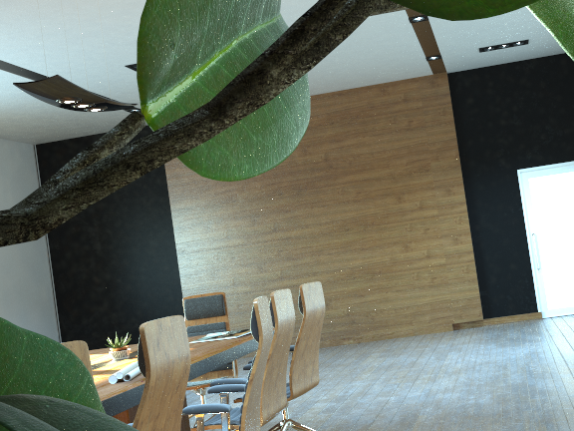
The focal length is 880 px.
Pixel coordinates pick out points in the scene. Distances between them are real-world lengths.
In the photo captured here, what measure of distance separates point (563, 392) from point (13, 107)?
308 inches

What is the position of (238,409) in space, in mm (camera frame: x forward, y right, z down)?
(5446, -293, 1189)

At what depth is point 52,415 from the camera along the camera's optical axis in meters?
0.33

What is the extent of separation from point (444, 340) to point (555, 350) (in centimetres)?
264

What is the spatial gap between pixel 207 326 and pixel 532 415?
297cm

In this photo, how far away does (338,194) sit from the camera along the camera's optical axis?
42.7ft

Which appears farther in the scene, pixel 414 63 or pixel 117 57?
pixel 414 63

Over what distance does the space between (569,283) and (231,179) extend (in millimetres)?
12592

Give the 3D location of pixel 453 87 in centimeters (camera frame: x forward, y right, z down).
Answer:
(1273, 243, -187)

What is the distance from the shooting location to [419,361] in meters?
9.72

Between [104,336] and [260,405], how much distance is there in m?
9.43

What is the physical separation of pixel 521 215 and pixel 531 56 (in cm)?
227

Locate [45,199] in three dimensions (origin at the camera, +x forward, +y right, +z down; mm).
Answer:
(327, -86, -6)

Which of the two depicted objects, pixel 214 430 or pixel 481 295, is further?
pixel 481 295

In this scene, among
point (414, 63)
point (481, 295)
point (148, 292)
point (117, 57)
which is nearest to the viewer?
point (117, 57)

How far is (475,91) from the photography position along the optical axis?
1265 centimetres

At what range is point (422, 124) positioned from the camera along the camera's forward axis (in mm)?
12726

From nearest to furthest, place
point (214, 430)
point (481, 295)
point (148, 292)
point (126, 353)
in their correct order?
point (126, 353) → point (214, 430) → point (481, 295) → point (148, 292)

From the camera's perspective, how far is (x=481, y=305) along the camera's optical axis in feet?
41.2

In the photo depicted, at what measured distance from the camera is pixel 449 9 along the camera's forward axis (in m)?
0.32

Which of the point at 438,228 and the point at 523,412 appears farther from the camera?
the point at 438,228

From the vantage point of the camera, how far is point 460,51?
11.4 meters

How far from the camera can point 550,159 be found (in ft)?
40.6
